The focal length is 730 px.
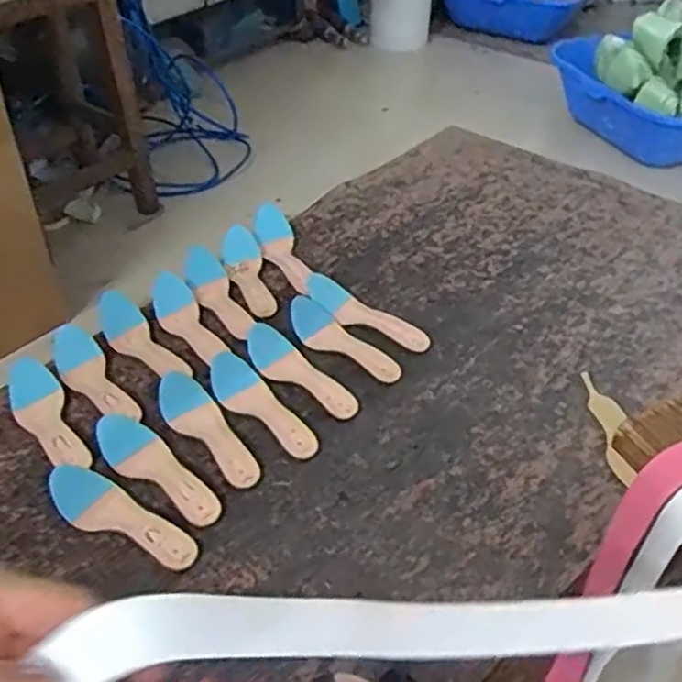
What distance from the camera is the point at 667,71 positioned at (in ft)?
5.521

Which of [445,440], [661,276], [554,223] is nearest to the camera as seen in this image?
[445,440]

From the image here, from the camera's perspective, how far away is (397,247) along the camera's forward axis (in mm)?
1512

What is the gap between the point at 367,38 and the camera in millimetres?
2470

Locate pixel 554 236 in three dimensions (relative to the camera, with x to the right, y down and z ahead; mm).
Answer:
(454, -222, 1552)

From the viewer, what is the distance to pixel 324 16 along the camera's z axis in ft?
8.041

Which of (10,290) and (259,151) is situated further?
(259,151)

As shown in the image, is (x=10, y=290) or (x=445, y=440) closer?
(x=445, y=440)

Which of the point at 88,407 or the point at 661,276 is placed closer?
the point at 88,407

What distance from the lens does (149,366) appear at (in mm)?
1234

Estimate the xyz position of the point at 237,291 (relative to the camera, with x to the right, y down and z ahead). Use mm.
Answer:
(-199, -95, 1406)

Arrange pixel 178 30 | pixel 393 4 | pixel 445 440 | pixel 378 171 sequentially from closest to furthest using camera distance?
pixel 445 440 → pixel 378 171 → pixel 178 30 → pixel 393 4

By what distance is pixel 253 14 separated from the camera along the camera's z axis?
232.5cm

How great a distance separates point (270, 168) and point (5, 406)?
87.7cm

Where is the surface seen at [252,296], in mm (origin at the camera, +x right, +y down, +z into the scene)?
(-171, -86, 1407)

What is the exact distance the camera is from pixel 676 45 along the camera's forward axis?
5.402ft

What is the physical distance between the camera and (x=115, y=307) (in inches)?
50.98

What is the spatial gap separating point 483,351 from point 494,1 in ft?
5.482

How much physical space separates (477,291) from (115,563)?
813 mm

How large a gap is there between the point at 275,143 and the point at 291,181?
18.0 centimetres

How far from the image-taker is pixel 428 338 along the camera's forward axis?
1.286 m

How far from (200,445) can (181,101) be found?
109.9 centimetres

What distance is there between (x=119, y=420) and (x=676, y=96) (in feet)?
4.630
